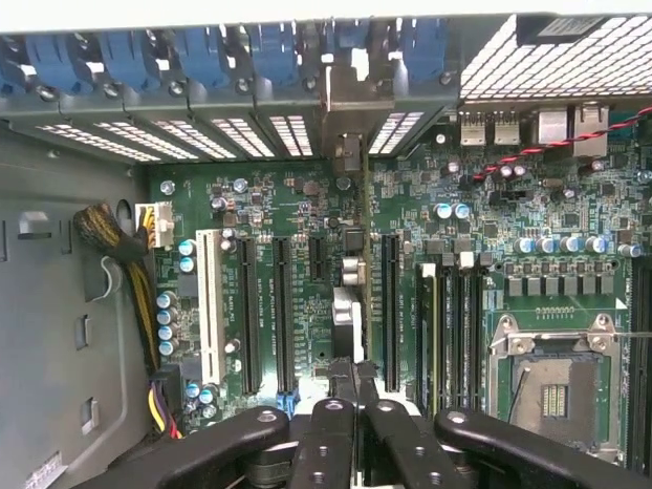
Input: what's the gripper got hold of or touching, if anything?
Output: It's holding an expansion card, seen edge-on between the fingers.
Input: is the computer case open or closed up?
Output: The case is open, with its insides exposed.
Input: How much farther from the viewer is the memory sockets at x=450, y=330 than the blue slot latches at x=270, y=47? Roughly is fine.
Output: Roughly 5 in farther from the camera.
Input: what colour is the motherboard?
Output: The motherboard is green.
